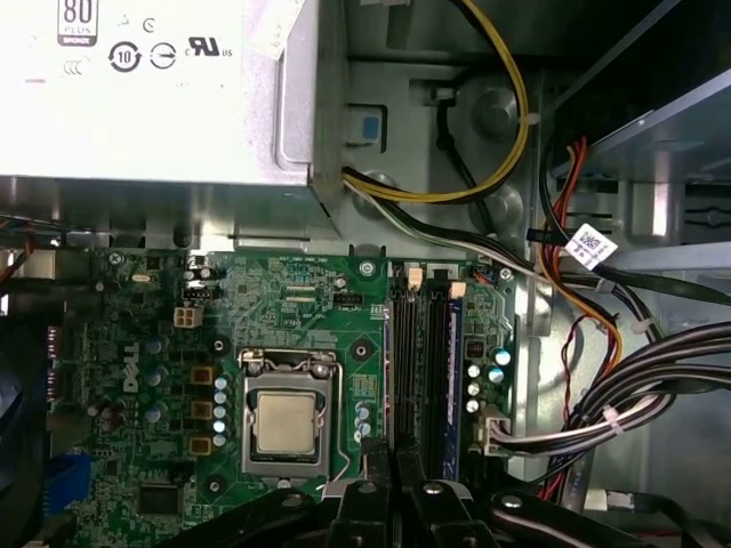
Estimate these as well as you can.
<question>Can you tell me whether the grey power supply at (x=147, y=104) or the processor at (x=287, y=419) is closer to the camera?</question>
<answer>grey power supply</answer>
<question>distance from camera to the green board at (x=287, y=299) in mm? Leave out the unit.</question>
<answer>238</answer>
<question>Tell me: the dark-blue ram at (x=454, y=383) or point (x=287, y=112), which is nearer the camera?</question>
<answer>point (x=287, y=112)</answer>
